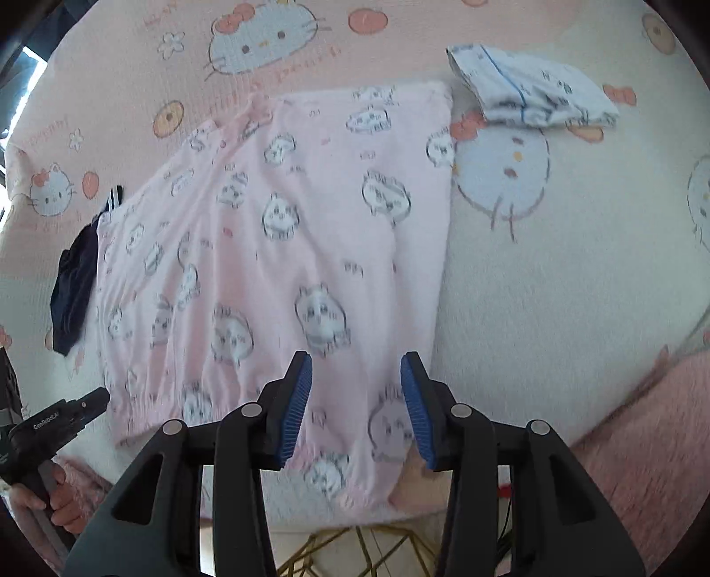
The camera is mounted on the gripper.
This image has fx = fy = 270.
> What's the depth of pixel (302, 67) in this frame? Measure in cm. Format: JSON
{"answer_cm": 31.0}
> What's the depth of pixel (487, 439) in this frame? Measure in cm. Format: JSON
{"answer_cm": 6.6}
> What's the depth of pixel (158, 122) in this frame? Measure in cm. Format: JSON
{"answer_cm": 33.3}
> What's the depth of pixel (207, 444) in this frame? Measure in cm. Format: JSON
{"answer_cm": 6.9}
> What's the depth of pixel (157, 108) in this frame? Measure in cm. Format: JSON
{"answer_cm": 31.1}
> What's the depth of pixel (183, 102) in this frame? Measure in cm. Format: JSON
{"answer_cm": 31.7}
